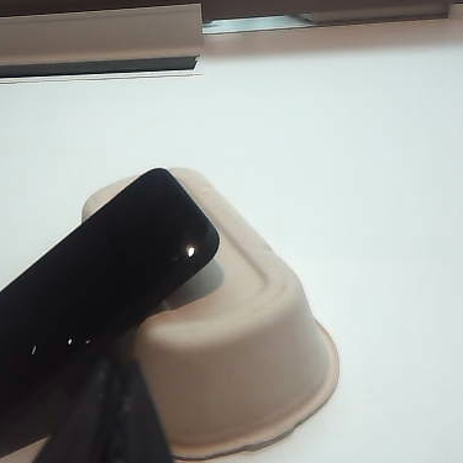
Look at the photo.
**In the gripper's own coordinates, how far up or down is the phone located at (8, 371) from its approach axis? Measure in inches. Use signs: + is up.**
-5.3

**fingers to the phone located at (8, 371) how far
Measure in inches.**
7.3

